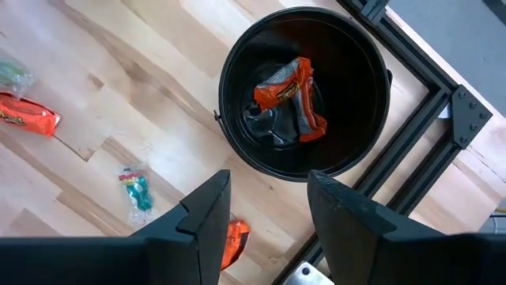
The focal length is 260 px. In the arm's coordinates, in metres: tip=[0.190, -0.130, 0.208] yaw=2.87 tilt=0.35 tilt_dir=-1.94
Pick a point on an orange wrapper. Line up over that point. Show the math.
Orange wrapper: pixel (24, 113)
Going straight down, the gripper lands at: (260, 162)
Error right in the image: about -0.260 m
Error up in the image: about 0.048 m
Image right, in the arm's axes = (cos(yaw), sin(yaw)) = (cos(2.87), sin(2.87)) = (-0.963, 0.268)
Image up, in the arm's axes = (-sin(yaw), cos(yaw)) = (-0.268, -0.963)
Move = error right * image right + error up * image up = -0.260 * (-0.963, 0.268) + 0.048 * (-0.268, -0.963) = (0.238, -0.116) m
Target = tip + move = (0.190, -0.130) + (0.238, -0.116) = (0.428, -0.246) m
Distance to move = sqrt(0.238^2 + (-0.116)^2) = 0.265 m
Lined up before moving (within 0.02 m)? 0.265 >= 0.02, so no
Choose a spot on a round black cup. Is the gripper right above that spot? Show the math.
Round black cup: pixel (306, 32)
Going straight down, the gripper lands at: (260, 162)
Error right in the image: about 0.046 m
Error up in the image: about 0.121 m
Image right, in the arm's axes = (cos(yaw), sin(yaw)) = (cos(2.87), sin(2.87)) = (-0.963, 0.268)
Image up, in the arm's axes = (-sin(yaw), cos(yaw)) = (-0.268, -0.963)
Move = error right * image right + error up * image up = 0.046 * (-0.963, 0.268) + 0.121 * (-0.268, -0.963) = (-0.077, -0.104) m
Target = tip + move = (0.190, -0.130) + (-0.077, -0.104) = (0.113, -0.234) m
Distance to move = sqrt((-0.077)^2 + (-0.104)^2) = 0.129 m
Lined up (within 0.02 m)? 0.129 >= 0.02, so no
